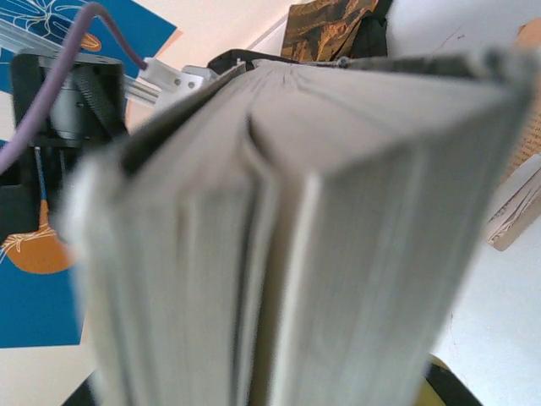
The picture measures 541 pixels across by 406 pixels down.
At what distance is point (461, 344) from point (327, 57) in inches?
15.78

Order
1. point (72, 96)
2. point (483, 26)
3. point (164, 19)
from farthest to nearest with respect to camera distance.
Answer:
point (164, 19) → point (483, 26) → point (72, 96)

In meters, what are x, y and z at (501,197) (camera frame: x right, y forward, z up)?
(0.189, 0.265, 0.003)

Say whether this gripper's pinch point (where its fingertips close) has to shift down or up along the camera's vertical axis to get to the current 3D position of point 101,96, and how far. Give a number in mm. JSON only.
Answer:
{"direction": "up", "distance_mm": 106}

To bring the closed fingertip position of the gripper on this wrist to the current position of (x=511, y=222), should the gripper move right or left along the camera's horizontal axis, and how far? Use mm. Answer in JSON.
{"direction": "right", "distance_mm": 195}

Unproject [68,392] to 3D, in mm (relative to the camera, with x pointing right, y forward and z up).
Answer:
(-420, 693, -404)

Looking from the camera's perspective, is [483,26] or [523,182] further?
[483,26]

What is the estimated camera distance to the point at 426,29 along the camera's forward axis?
38.1 centimetres

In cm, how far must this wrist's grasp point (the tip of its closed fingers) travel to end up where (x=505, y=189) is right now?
25.9

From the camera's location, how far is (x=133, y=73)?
0.858 meters

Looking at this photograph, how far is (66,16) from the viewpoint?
0.686 metres

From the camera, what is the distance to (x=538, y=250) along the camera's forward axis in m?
0.257

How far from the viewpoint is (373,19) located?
1.420ft

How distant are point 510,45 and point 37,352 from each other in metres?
0.907

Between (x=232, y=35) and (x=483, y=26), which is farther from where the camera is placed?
(x=232, y=35)

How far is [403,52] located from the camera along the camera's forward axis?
0.397m

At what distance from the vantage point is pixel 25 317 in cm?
66.7

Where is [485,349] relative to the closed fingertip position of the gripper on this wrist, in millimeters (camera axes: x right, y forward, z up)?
(176, 174, -87)

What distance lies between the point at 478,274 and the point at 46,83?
361 mm

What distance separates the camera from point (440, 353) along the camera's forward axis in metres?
0.292

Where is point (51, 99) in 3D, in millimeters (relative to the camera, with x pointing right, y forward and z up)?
(-141, 214, 67)

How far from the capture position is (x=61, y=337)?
0.701m

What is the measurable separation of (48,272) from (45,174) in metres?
0.585

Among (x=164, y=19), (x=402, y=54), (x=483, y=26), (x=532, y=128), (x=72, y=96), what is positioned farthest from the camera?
(x=164, y=19)

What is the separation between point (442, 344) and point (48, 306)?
2.451 ft

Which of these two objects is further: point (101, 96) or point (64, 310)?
point (64, 310)

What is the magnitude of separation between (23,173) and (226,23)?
0.582 m
